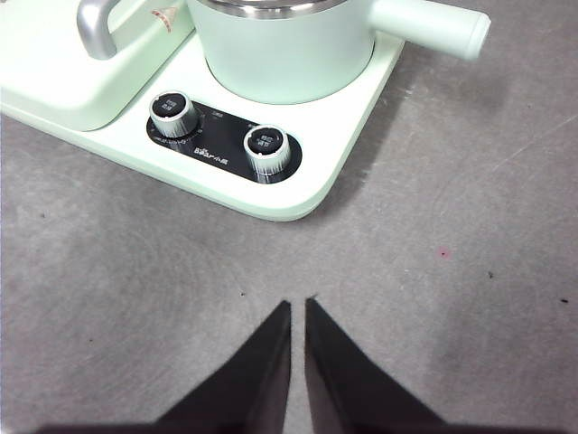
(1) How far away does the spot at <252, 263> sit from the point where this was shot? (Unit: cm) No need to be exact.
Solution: ~33 centimetres
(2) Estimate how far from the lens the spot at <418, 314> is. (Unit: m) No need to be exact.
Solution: ~0.30 metres
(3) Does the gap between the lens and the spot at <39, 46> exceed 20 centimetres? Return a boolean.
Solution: true
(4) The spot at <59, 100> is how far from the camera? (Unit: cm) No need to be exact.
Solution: ~32 centimetres
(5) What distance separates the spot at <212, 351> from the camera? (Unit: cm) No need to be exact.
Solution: ~30 centimetres
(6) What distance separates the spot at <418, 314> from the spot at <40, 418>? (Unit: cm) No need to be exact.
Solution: ~28 centimetres
